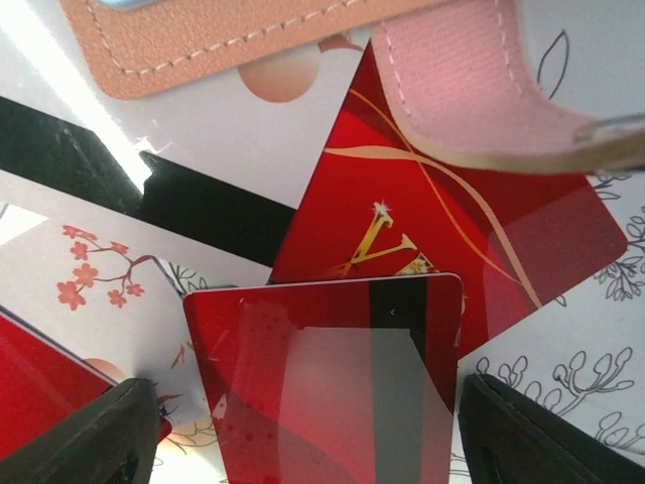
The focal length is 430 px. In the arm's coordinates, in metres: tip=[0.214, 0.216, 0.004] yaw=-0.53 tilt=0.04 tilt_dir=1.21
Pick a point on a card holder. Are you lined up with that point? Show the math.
Card holder: pixel (155, 45)
Where the gripper would land: (312, 399)
Offset right in the picture ≈ -0.022 m
Offset up in the picture ≈ 0.072 m
Picture right, in the arm's axes = (cos(yaw), sin(yaw)) = (cos(-0.53), sin(-0.53)) = (0.863, -0.506)
Picture up, in the arm's axes = (-sin(yaw), cos(yaw)) = (0.506, 0.863)
Move = offset right * picture right + offset up * picture up = -0.022 * (0.863, -0.506) + 0.072 * (0.506, 0.863) = (0.017, 0.073) m
Goal = tip + move = (0.214, 0.216) + (0.017, 0.073) = (0.231, 0.289) m
Length of the move = sqrt(0.017^2 + 0.073^2) = 0.075 m
Lined up (within 0.02 m)? 0.075 >= 0.02, so no
